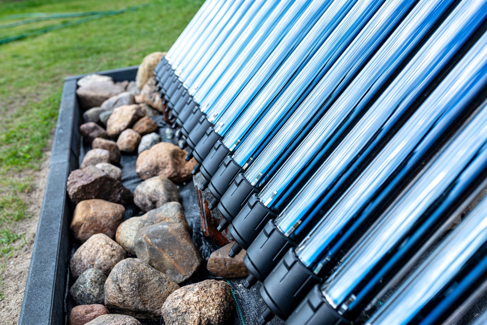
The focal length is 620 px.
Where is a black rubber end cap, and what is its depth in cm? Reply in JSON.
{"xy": [288, 285], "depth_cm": 85.0}
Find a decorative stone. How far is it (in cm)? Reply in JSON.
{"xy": [137, 289], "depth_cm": 118.7}
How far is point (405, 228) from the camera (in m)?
0.785
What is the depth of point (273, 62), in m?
1.113
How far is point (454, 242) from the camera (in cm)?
75.0
